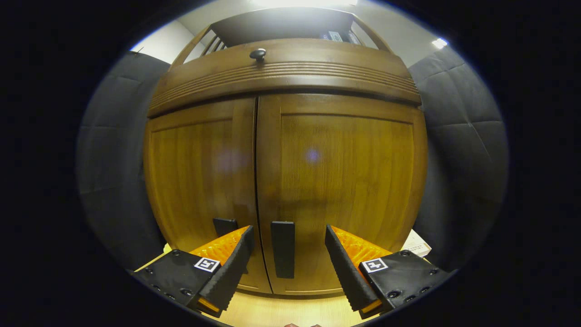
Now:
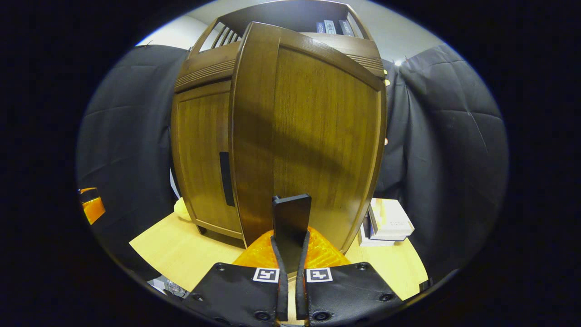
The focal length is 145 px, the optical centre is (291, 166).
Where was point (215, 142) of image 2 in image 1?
[203, 193]
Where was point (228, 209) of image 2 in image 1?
hidden
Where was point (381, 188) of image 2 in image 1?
hidden
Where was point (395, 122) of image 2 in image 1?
hidden
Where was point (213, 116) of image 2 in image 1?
[197, 153]
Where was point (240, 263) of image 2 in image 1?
on the gripper
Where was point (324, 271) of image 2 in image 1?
on the gripper
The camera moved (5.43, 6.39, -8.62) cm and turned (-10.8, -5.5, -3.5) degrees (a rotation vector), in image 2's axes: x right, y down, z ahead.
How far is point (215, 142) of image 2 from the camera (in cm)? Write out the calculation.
Same point in image 1: (203, 193)
Lens distortion: too large to triangulate
Estimated depth ~ 30.0 cm
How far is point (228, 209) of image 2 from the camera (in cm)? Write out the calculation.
Same point in image 1: hidden, so can't triangulate
Estimated depth ~ 36.1 cm
